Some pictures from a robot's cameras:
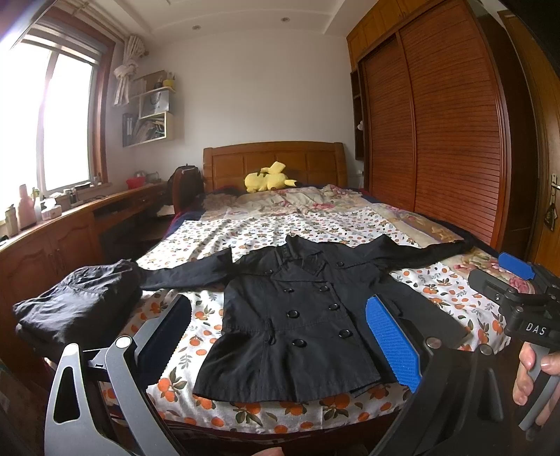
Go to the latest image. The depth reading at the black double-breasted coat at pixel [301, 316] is 0.451 meters.
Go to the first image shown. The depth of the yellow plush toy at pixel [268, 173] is 2.003 meters.
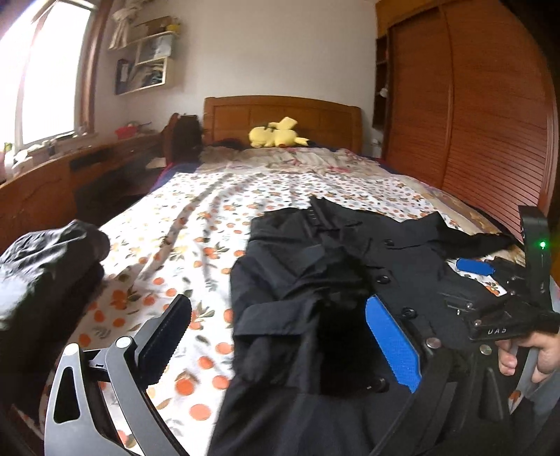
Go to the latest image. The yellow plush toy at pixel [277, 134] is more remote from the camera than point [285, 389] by 1.431 meters.
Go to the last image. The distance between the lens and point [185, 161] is 1.201 meters.
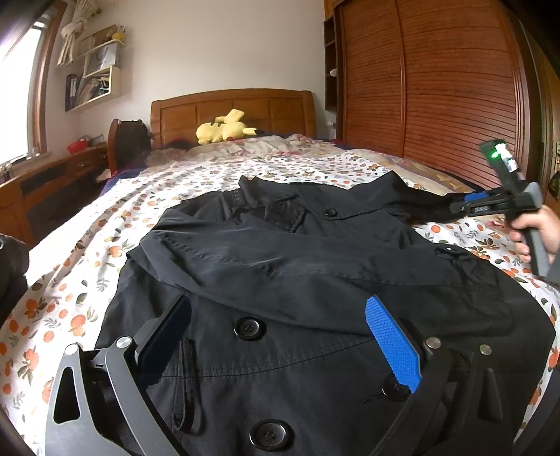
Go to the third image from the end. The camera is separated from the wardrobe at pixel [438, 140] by 0.877 meters.
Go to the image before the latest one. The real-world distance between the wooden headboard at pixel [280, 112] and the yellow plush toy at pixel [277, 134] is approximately 0.285 meters.
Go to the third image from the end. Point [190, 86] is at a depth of 1.799 meters.
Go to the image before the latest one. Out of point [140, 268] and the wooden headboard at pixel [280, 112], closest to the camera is point [140, 268].
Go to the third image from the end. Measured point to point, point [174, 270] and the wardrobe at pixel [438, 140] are 1.418 meters apart.
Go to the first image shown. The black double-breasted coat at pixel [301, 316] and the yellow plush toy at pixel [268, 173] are 1.737 meters apart.
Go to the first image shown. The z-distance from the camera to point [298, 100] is 1.975 meters.
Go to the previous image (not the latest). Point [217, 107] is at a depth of 1.636 meters.
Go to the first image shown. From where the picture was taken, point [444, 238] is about 0.724 meters away.
